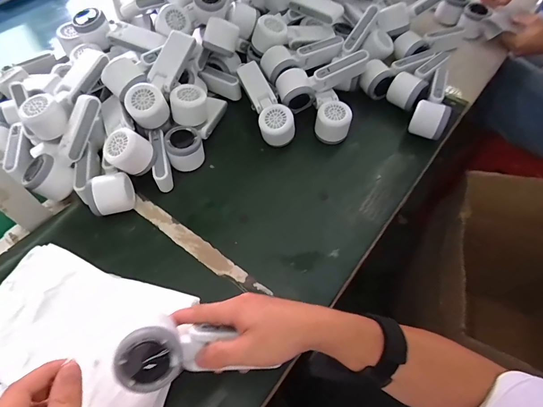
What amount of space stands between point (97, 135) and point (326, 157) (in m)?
0.385

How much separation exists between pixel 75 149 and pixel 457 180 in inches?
38.69

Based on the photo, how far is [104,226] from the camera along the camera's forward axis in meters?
0.534

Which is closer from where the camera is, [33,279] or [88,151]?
[33,279]

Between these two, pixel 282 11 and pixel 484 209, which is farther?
pixel 484 209

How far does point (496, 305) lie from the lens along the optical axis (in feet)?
3.952

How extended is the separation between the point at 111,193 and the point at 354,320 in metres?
0.371

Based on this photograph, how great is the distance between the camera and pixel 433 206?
1202 millimetres

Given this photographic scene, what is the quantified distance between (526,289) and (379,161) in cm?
82.8

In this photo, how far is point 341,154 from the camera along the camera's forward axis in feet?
2.024

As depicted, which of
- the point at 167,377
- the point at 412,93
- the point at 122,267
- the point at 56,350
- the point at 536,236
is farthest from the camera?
the point at 536,236

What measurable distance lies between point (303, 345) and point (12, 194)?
42.4 cm

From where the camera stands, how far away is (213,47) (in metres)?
0.621

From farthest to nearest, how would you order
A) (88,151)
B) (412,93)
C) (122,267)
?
(412,93), (88,151), (122,267)

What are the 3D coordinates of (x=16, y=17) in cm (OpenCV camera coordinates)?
(-69.1, -50.6, 94.9)

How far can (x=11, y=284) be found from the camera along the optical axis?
414mm

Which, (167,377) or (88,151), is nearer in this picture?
(167,377)

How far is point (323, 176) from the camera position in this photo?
59.6cm

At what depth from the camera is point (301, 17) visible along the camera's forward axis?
69.5 cm

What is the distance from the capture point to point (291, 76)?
60.9cm

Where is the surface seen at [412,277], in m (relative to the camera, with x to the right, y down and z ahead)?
(0.391, 0.206, 0.971)

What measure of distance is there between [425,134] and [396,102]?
0.281 feet

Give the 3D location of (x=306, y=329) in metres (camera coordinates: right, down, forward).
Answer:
(0.034, 0.122, 0.338)
